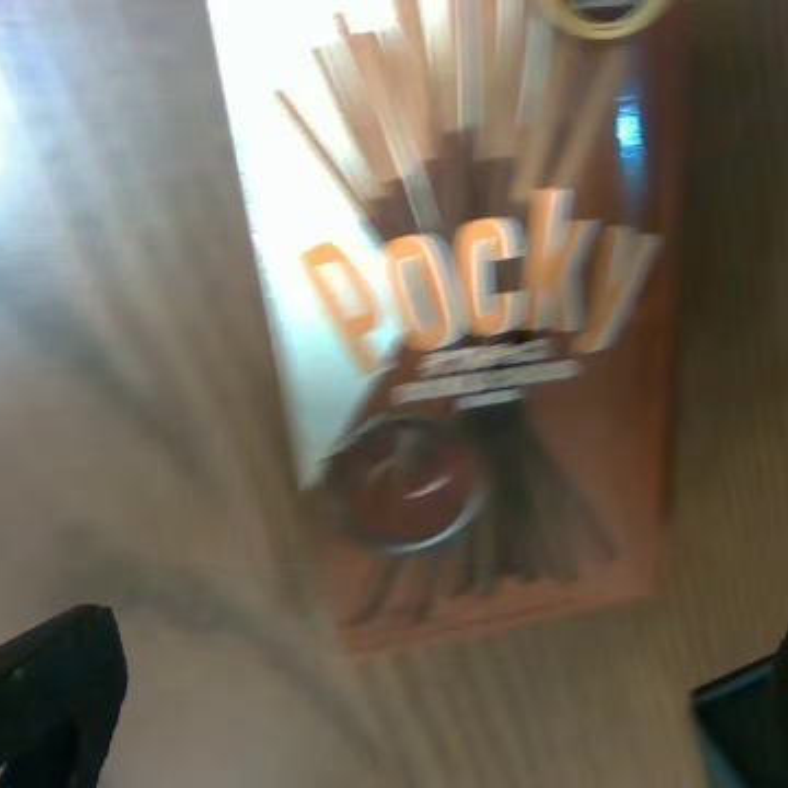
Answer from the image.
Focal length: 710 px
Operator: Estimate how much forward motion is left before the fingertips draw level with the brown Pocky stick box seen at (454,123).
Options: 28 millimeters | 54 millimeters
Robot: 54 millimeters
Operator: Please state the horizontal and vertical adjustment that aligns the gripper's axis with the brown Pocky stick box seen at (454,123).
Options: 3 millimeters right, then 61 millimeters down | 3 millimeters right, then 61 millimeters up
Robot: 3 millimeters right, then 61 millimeters up
